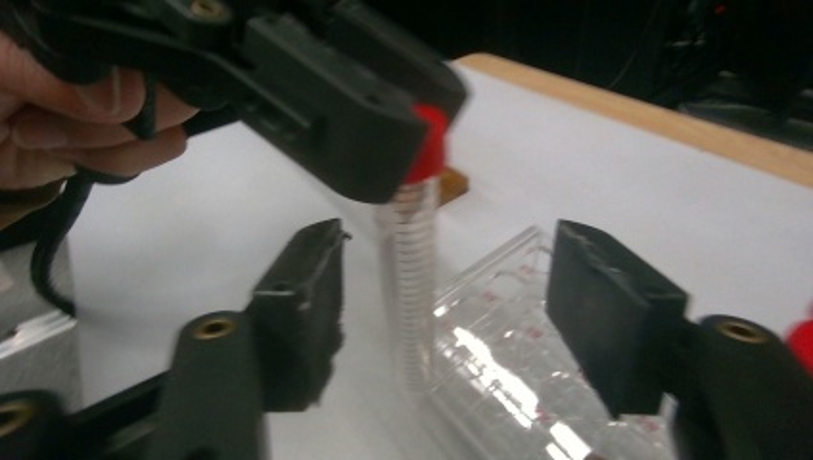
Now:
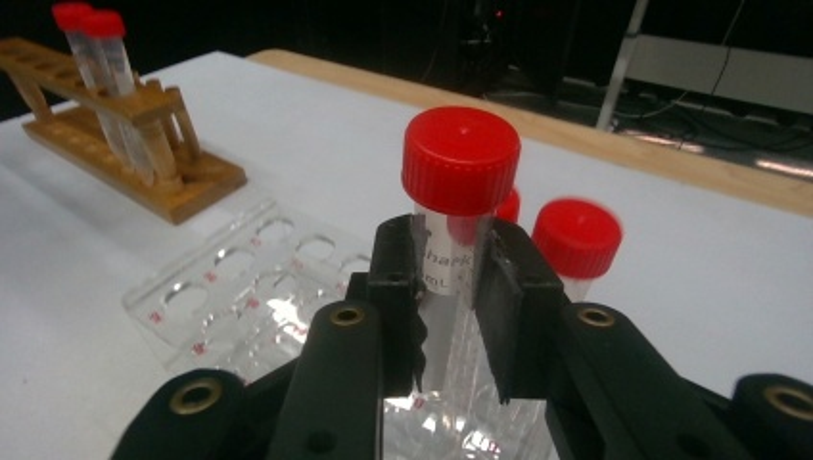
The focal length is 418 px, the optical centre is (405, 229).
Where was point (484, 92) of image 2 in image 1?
[681, 102]
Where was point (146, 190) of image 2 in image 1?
hidden
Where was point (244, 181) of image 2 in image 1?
[466, 189]
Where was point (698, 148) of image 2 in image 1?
out of view
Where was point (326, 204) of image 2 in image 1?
[546, 225]
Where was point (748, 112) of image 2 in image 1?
out of view
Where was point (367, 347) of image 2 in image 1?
on the gripper
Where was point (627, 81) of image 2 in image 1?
out of view
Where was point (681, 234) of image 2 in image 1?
out of view
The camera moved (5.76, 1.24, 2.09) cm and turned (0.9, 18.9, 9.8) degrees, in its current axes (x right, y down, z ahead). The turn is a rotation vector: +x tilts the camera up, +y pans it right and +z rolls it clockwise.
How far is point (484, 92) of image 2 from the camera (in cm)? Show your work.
In image 1: (681, 102)
Lens distortion: small
Corrected for the turn = (681, 102) rotated by (-0.9, -18.9, -9.8) degrees = (493, 97)
Parallax in x = 493 - 484 = 9 px, too small to triangulate
Depth by eye: about 195.7 cm
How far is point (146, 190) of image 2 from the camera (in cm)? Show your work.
In image 1: hidden, so can't triangulate
Depth by eye: about 31.2 cm
